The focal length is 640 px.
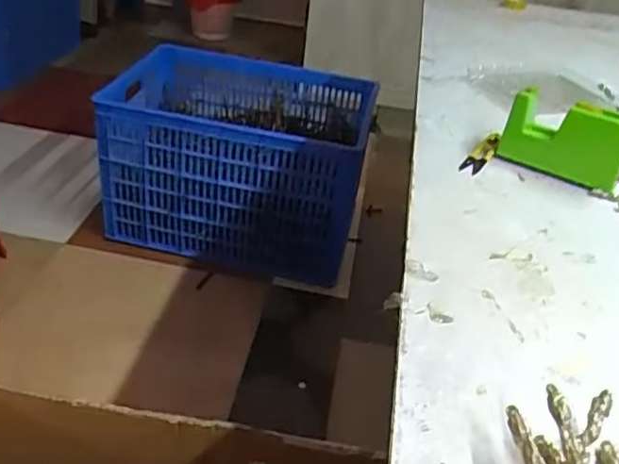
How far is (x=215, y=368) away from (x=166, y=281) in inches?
9.55

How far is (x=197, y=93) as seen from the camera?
1.824 metres

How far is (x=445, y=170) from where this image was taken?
0.719m

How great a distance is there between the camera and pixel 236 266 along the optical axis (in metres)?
1.588

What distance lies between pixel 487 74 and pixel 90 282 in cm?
94.7

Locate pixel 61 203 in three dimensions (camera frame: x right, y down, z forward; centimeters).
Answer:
(-61.3, -7.1, 156.7)

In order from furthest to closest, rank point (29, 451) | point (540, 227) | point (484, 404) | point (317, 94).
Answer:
point (317, 94)
point (29, 451)
point (540, 227)
point (484, 404)

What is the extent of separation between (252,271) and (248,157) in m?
0.279

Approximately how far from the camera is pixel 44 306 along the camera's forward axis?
139.9 cm

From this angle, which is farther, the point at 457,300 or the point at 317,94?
the point at 317,94

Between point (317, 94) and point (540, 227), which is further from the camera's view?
point (317, 94)

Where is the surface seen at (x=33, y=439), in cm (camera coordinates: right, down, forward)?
(-29.9, 22.5, 68.5)

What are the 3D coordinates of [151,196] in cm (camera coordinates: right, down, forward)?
(-37.8, -8.4, 151.7)

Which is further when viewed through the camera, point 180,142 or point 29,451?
point 180,142

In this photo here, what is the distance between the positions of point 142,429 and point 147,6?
2376 millimetres

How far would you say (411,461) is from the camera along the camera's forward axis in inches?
15.25

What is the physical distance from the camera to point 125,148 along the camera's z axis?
5.119 feet

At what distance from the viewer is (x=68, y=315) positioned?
1.374 m

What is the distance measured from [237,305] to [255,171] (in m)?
0.306

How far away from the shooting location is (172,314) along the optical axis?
4.626ft

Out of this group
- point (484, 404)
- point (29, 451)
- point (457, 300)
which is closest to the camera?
point (484, 404)

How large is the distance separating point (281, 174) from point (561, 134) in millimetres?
815

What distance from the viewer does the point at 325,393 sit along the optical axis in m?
1.352
